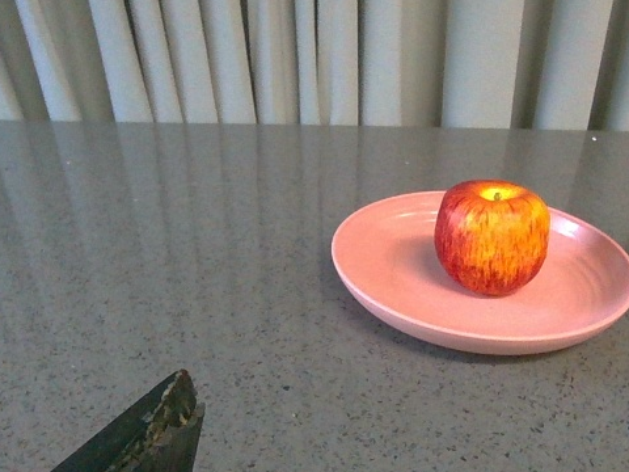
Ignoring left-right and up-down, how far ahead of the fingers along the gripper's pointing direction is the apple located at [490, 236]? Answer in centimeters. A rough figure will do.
19 centimeters
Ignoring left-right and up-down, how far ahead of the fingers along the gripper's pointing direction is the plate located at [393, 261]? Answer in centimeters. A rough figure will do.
25 centimeters
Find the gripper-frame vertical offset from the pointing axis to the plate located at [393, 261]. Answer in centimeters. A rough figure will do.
11 centimeters down
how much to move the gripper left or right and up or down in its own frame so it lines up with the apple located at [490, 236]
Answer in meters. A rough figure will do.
0.07 meters to the right, 0.07 meters down
